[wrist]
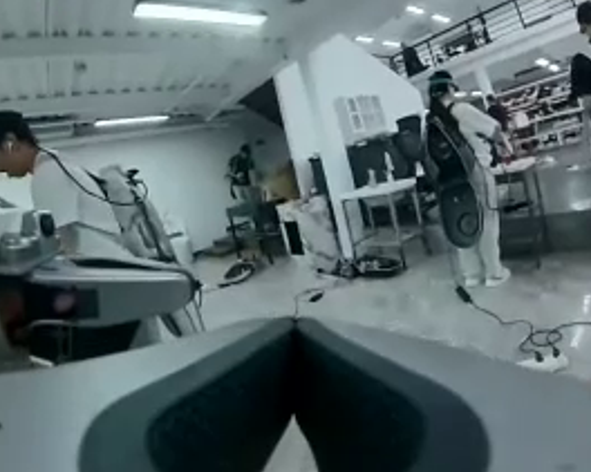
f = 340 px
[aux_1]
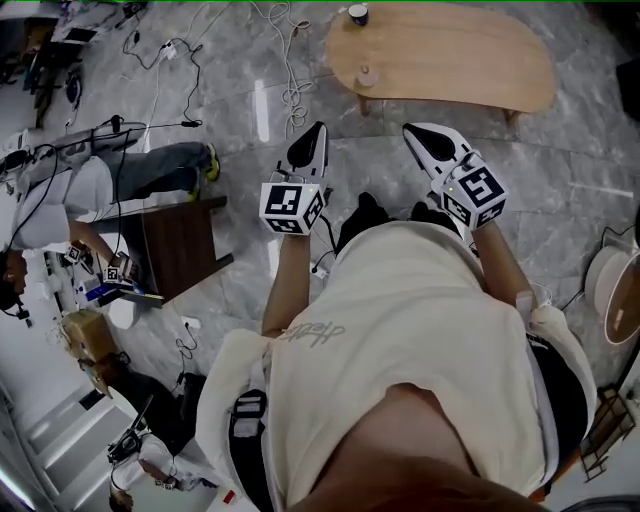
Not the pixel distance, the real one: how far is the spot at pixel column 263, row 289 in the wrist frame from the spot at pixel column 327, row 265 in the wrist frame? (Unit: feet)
2.6 feet
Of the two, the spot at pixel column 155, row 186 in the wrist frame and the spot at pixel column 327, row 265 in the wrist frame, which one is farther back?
the spot at pixel column 155, row 186 in the wrist frame
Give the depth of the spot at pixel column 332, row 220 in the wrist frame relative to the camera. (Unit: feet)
14.3 feet
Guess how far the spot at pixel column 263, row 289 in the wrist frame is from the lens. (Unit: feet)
12.9 feet
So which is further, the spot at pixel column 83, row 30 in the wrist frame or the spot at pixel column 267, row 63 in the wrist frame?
the spot at pixel column 267, row 63 in the wrist frame
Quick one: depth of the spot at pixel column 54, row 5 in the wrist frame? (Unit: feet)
6.6 feet
